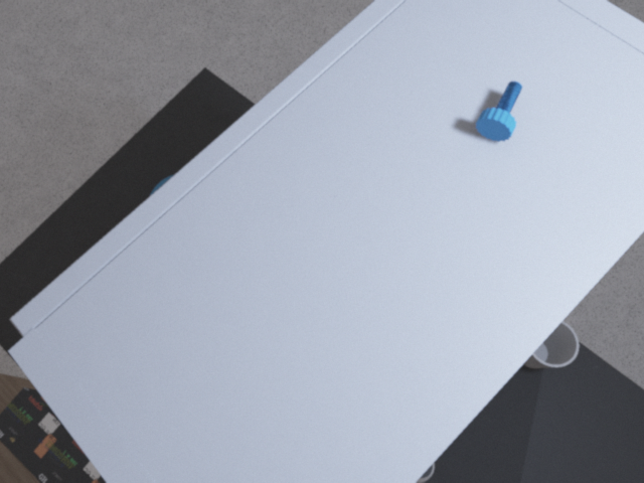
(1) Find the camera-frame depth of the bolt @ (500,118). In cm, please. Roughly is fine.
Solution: Depth: 29 cm.
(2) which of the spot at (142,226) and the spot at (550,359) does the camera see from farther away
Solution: The spot at (550,359) is further.
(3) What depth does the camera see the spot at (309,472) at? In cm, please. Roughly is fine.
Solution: Roughly 26 cm.
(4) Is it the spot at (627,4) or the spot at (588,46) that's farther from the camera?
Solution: The spot at (627,4) lies farther out.
